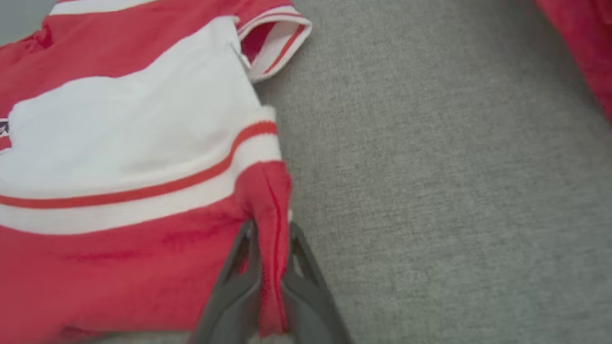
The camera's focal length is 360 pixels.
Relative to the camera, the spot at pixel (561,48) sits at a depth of 15.3 cm.
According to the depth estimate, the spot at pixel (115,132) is 15.0 cm from the camera.
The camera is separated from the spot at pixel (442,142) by 13.6 cm.
